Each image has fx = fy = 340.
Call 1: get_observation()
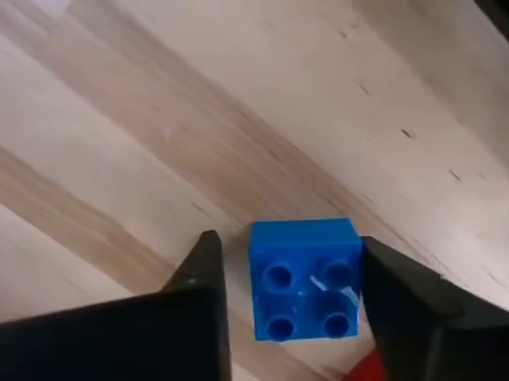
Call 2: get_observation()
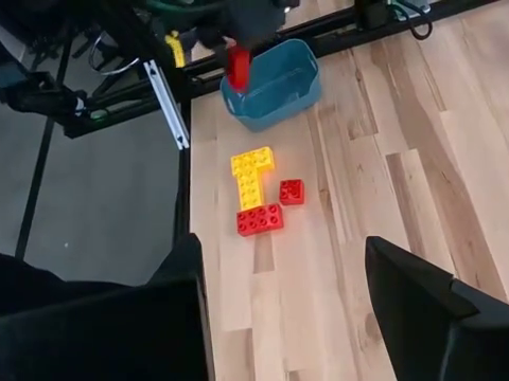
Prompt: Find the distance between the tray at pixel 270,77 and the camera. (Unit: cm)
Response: The tray at pixel 270,77 sits about 59.8 cm away.

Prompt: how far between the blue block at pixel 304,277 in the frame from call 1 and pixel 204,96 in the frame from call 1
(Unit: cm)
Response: That's roughly 5.5 cm.

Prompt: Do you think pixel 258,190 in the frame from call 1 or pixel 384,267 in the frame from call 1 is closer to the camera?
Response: Going with pixel 384,267 in the frame from call 1.

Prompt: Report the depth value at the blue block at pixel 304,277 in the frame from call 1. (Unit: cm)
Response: Roughly 8.9 cm from the viewpoint.

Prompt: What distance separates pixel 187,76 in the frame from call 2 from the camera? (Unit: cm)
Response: Close to 65.6 cm.

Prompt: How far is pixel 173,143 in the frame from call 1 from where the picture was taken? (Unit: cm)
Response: Looks like 9.8 cm.

